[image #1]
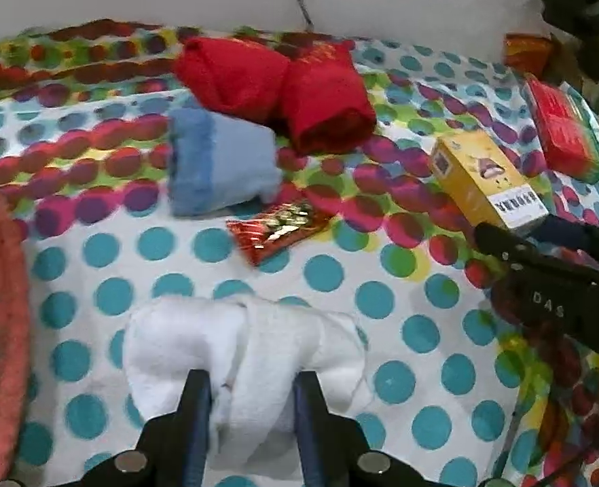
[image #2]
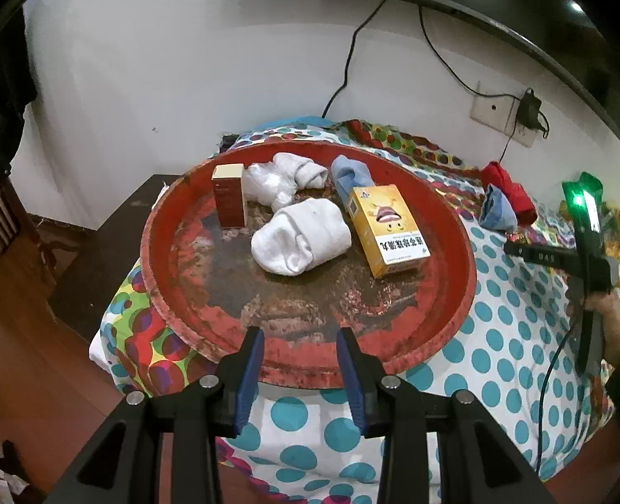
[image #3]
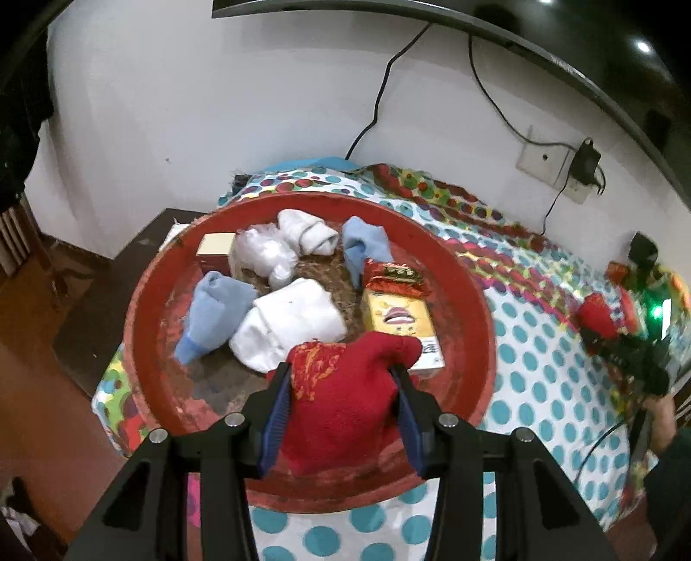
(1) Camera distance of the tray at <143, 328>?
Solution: around 17.9 centimeters
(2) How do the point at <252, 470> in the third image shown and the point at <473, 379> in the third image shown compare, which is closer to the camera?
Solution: the point at <252, 470> in the third image shown
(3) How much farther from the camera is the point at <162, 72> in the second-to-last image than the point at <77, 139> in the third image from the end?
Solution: 12.8 centimeters
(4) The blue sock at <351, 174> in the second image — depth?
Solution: around 26.5 centimeters
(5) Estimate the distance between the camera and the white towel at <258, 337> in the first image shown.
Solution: around 10.7 centimeters
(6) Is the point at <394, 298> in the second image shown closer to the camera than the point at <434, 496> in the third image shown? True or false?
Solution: false
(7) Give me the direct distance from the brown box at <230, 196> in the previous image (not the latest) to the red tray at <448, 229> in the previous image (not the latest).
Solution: around 23.4 centimeters
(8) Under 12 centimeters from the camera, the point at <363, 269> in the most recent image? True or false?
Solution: false
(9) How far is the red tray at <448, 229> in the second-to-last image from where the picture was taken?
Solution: around 25.4 centimeters
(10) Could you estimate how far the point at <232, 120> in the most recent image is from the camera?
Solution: around 39.6 centimeters
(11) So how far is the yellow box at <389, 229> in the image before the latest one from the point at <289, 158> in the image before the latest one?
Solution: around 15.9 centimeters
